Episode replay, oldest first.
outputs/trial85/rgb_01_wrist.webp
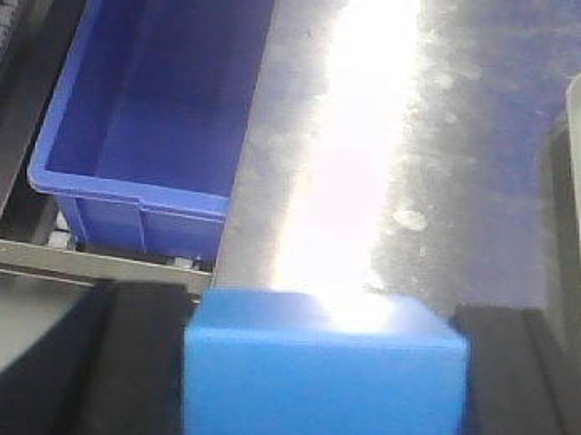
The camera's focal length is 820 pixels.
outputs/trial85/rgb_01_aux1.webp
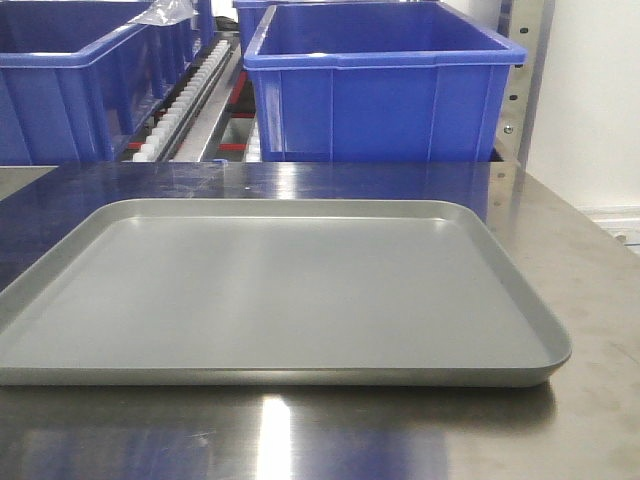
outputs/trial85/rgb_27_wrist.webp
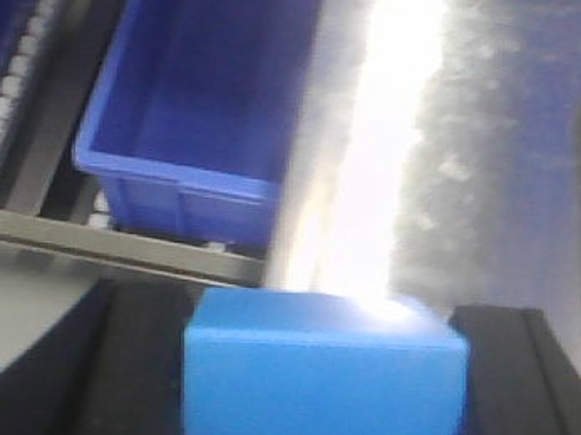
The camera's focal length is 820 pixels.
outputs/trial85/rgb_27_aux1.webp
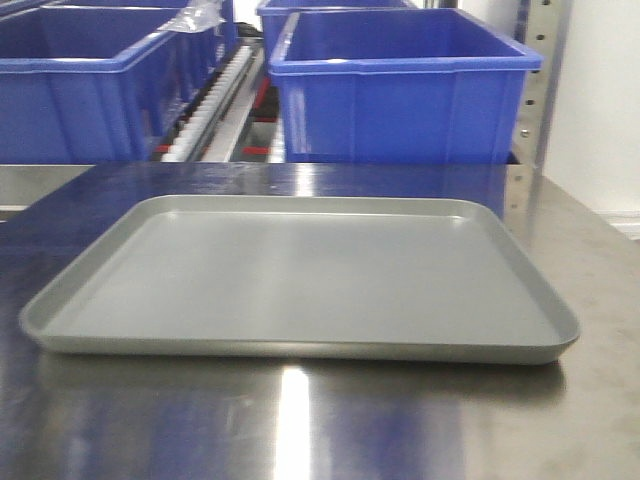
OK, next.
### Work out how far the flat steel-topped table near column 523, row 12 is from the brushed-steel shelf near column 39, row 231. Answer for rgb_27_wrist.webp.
Around 75.5 centimeters.

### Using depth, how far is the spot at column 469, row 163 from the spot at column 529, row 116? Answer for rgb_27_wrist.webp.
Estimated: 4.6 centimeters.

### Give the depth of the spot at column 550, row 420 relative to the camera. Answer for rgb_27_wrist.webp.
9.2 centimeters from the camera.

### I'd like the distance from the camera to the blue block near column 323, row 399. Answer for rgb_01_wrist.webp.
The depth is 9.6 centimeters.

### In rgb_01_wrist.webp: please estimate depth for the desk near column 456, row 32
Roughly 41.3 centimeters.

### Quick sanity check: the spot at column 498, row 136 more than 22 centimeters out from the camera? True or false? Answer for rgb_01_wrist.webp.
True.

